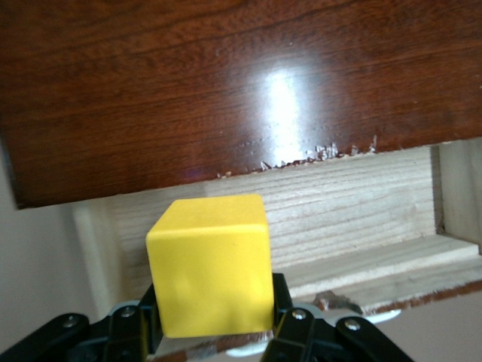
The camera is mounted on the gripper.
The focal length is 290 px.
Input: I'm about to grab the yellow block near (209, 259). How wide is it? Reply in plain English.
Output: A grasp on the yellow block near (209, 259) requires a jaw opening of about 4.9 cm.
